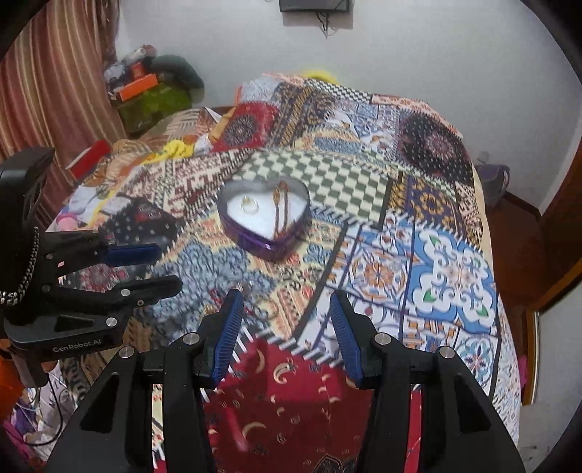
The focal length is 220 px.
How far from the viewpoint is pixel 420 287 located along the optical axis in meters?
0.20

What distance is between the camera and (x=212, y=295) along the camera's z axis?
19.0 centimetres

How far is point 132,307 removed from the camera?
0.394 ft

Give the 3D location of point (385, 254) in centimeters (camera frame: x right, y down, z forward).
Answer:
(10.9, 1.5, 22.3)

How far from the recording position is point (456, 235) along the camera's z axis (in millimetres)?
233

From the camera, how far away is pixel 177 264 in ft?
0.68

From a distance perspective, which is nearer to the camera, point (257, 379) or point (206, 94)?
point (257, 379)

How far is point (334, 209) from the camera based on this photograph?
0.27 metres

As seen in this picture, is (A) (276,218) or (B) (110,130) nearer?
(A) (276,218)

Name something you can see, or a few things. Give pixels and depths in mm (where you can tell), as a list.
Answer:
- wall-mounted screen (314, 5)
- gold ring (250, 206)
- red-gold chain (282, 209)
- purple heart-shaped tin (269, 247): 206 mm

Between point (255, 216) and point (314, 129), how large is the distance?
39.3cm

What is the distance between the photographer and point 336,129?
491mm

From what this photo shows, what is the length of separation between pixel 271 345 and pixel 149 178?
0.34 meters

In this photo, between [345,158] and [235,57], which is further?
[235,57]

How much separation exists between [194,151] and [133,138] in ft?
4.33

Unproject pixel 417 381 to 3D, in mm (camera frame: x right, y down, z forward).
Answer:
(50, 53, 60)

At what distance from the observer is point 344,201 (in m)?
0.27

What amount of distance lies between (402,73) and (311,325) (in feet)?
4.65
